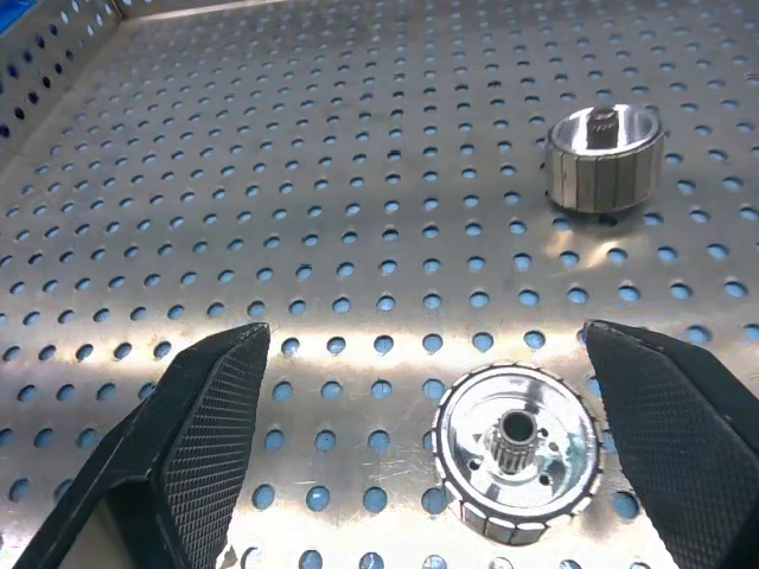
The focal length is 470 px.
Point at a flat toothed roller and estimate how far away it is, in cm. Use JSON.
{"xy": [516, 448], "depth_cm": 10.3}
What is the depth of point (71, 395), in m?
0.16
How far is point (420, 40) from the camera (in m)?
0.27
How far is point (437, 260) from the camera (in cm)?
17.2
